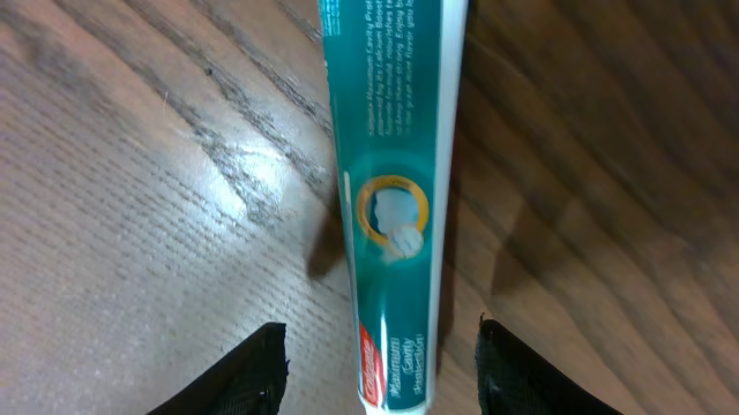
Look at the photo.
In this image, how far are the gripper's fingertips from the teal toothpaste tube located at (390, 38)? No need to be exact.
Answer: 0.07 m
